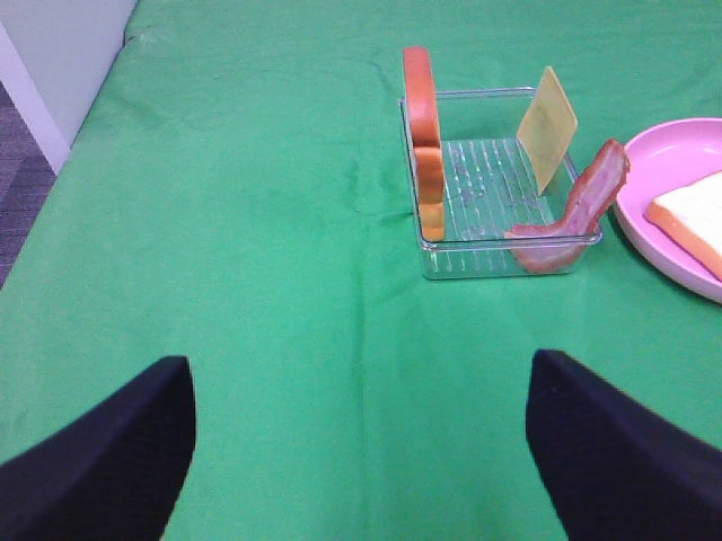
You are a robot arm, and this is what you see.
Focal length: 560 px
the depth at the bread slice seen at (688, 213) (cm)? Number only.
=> 44.5
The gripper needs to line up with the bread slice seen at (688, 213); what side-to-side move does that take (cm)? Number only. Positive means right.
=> 26.6
